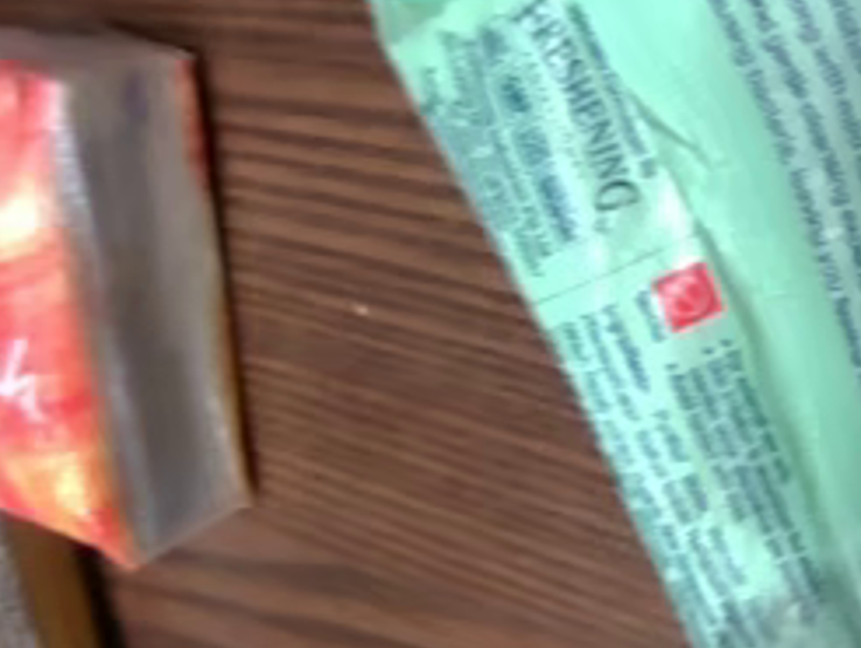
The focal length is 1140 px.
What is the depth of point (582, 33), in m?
0.098
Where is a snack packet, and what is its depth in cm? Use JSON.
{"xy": [29, 145], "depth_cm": 14.5}
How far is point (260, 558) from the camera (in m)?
0.200
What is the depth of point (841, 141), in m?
0.087
